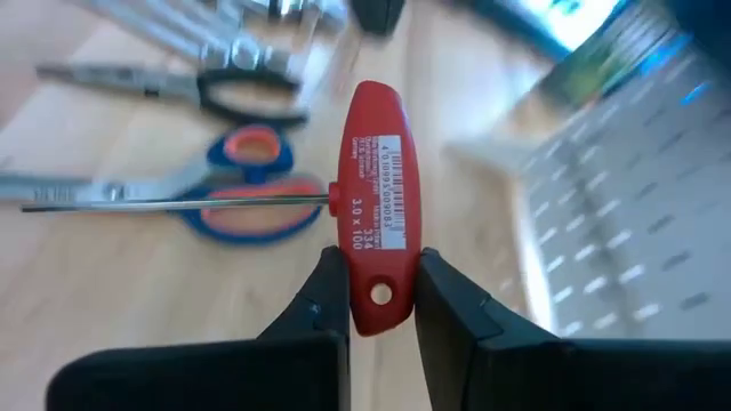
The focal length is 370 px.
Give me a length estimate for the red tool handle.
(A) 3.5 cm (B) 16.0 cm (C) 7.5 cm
(C) 7.5 cm
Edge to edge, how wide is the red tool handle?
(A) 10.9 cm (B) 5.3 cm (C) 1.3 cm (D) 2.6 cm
(D) 2.6 cm
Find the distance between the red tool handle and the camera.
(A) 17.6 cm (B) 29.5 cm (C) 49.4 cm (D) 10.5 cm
(D) 10.5 cm
